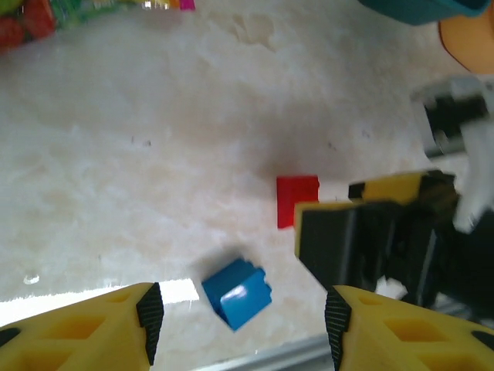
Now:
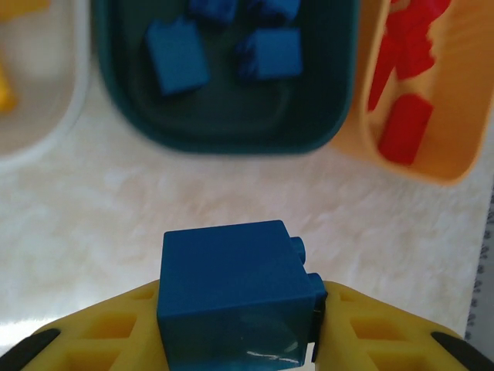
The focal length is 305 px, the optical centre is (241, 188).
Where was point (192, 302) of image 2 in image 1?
on the gripper
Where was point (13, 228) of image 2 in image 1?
[285, 54]
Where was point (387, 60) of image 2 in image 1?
out of view
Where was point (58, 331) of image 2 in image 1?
on the gripper
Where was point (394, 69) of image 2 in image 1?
out of view
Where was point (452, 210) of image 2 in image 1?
out of view
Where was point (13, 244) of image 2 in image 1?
[284, 67]
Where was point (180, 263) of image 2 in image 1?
on the gripper
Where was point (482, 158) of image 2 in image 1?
out of view
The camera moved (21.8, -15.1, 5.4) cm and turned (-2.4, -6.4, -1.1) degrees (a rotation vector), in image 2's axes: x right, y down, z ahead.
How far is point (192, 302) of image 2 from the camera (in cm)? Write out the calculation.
Same point in image 1: it moves with the camera, so can't triangulate
Estimated depth ≈ 6.8 cm
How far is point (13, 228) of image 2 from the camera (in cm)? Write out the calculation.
Same point in image 1: (285, 54)
Lens distortion: small
Corrected for the turn = (285, 54) rotated by (2.4, 6.4, 1.1) degrees = (325, 36)
Parallax in x = 325 - 13 = 312 px
Pixels from centre = 325 - 241 = 84 px
Depth = (focal length · move right - pixels from centre · move ahead) / parallax = (305 · 21.8 - 84 · 5.4) / 312 = (6649 - 453.6) / 312 = 6195.4 / 312 = 19.9 cm
